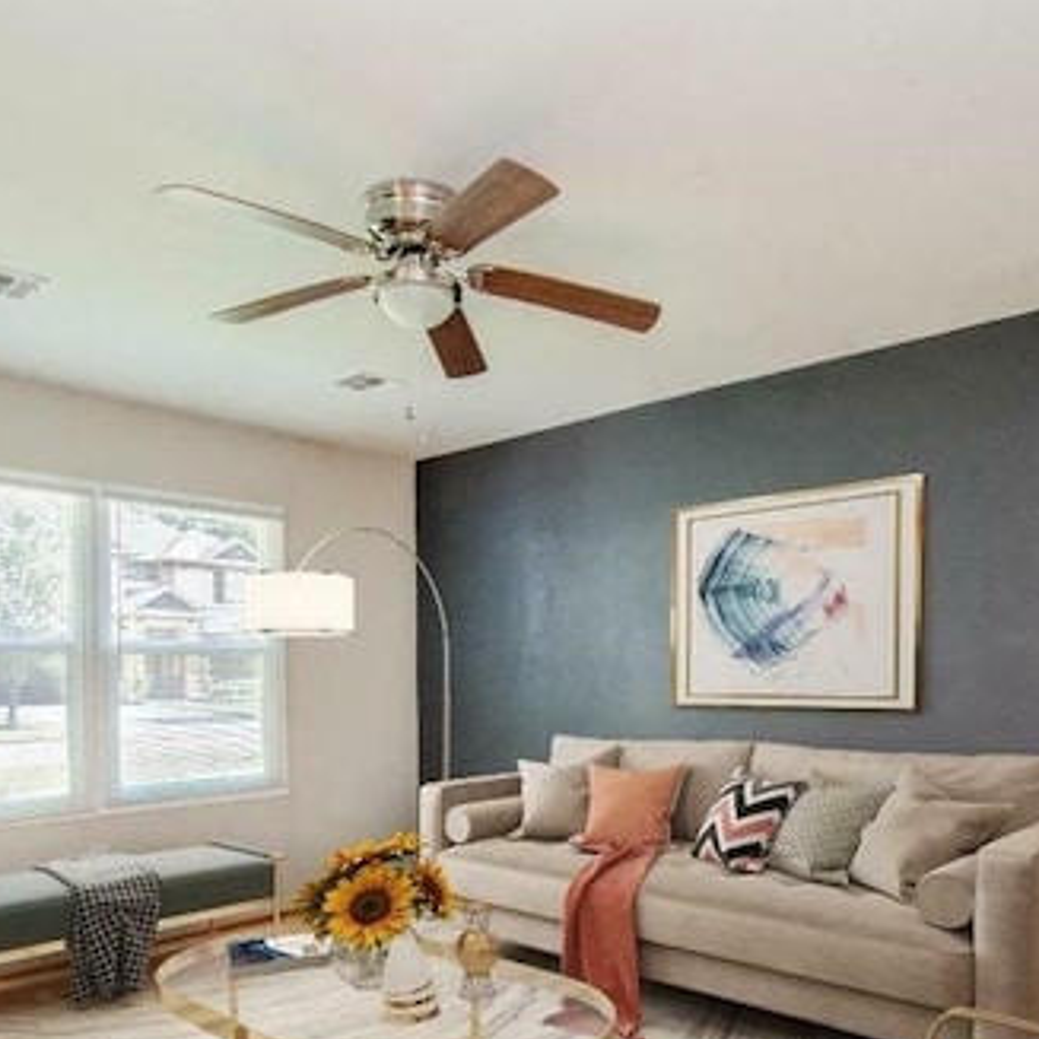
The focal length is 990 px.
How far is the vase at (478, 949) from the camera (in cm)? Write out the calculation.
Endpoints: (475, 904), (475, 1005)
Real span ~ 25.8 cm
Span in the image = 1005 - 904 = 101 px
Distance from the camera = focal length * real span / span in the image = 990 * 25.8 / 101 = 252.9 cm
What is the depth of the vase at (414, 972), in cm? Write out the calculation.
Endpoints: (404, 933), (416, 1022)
Real span ~ 22.4 cm
Span in the image = sqrt((416 - 404)**2 + (1022 - 933)**2) = 90 px
Distance from the camera = focal length * real span / span in the image = 990 * 22.4 / 90 = 246.4 cm
